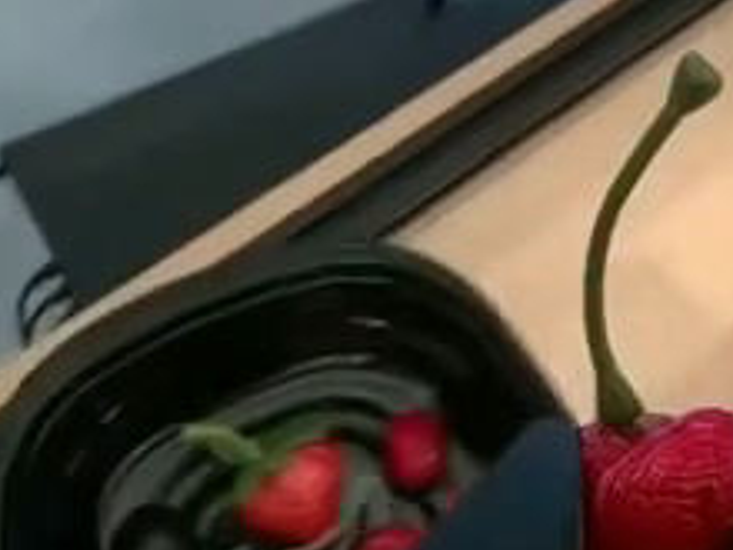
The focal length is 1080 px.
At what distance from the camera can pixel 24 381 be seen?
11.87 inches

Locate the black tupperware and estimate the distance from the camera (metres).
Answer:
[88,428], 0.310 metres

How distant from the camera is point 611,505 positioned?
0.301 ft

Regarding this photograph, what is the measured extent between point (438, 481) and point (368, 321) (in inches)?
2.05

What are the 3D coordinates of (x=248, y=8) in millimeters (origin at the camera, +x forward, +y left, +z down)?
(1447, 145, -344)

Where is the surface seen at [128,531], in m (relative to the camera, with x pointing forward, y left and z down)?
(0.316, 0.064, 0.072)

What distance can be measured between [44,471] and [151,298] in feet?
0.174

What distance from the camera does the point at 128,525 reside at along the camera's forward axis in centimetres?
31.6

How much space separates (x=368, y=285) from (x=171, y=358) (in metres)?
0.058

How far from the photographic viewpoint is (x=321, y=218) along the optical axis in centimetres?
36.5

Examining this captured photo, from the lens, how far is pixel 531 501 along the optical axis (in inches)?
3.32

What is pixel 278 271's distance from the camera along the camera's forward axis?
1.030 feet

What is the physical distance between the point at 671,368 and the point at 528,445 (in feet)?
0.922

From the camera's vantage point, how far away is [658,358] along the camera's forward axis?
36.6cm

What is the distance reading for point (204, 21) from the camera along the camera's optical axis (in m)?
1.434
